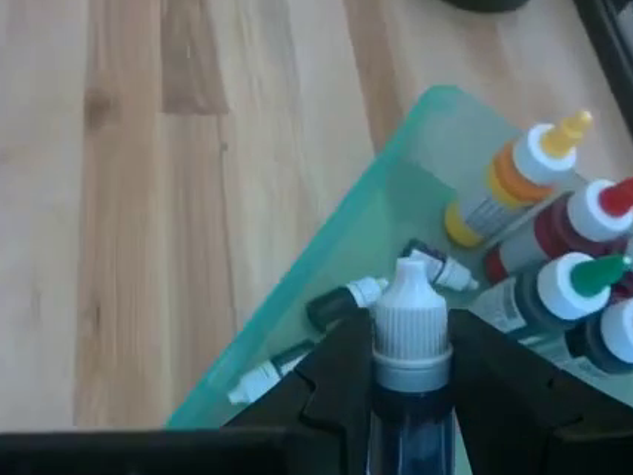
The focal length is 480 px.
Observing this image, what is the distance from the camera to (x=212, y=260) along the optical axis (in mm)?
275

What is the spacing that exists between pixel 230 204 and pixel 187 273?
0.159 ft

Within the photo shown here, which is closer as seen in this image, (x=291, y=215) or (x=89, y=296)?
(x=89, y=296)

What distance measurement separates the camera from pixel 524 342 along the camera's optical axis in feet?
0.769

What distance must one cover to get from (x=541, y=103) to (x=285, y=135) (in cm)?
21.1

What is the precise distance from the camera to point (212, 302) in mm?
266

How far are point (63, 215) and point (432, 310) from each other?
0.240 m

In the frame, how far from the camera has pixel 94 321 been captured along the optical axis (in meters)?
0.253

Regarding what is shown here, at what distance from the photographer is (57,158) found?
0.284m

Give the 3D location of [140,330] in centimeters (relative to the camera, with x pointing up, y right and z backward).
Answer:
(-4.8, -9.0, -25.5)

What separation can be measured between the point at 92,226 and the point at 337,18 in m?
0.229

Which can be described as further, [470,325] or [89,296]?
[89,296]

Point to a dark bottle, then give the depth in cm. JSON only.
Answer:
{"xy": [408, 405], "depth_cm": 9.1}

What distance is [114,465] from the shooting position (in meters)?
0.037

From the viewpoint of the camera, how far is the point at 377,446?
0.094 m

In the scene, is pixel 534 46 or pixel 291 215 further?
pixel 534 46

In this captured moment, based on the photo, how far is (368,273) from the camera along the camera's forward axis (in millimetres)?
286

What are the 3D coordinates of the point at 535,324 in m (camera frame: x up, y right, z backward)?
(-0.040, 0.102, -0.214)
